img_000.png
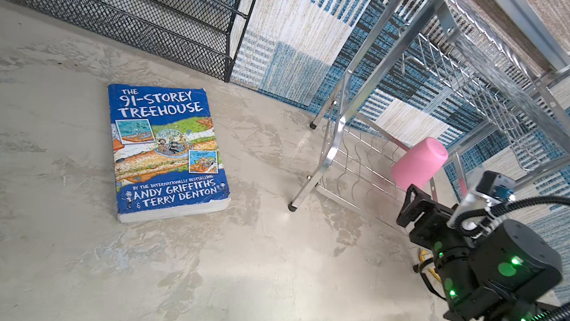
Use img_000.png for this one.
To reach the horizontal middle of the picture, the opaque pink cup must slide left.
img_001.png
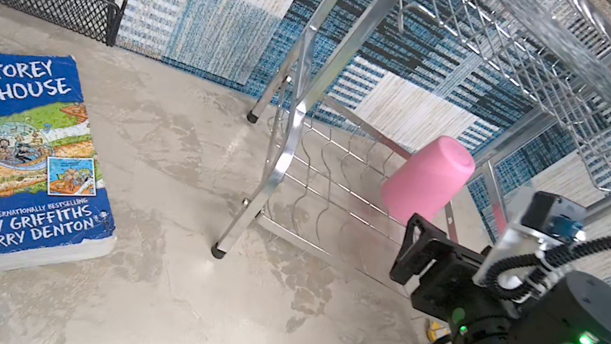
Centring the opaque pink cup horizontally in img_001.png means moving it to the left.
